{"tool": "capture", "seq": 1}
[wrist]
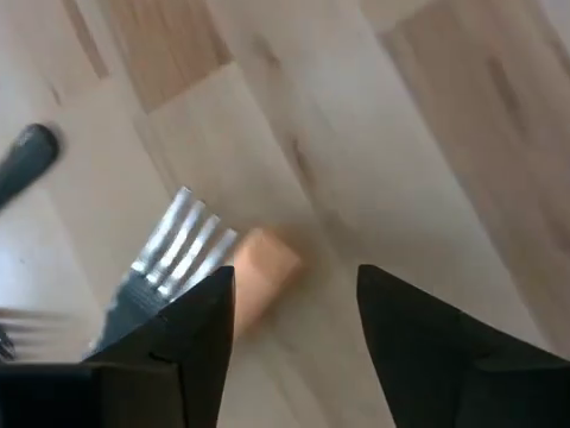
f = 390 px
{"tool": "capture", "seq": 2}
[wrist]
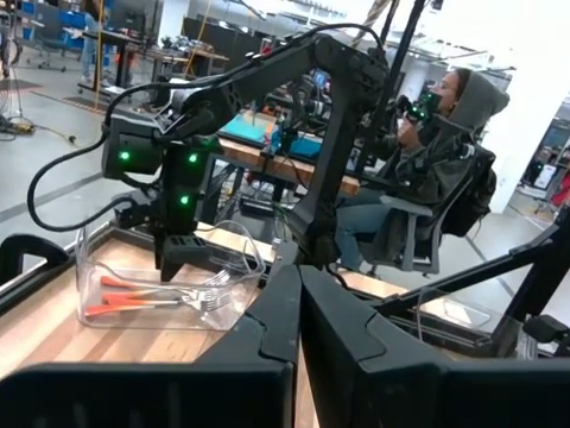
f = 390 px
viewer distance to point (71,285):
550 mm
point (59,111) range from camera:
4566 mm
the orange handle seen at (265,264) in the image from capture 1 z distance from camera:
121 mm
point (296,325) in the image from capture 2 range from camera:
71 mm
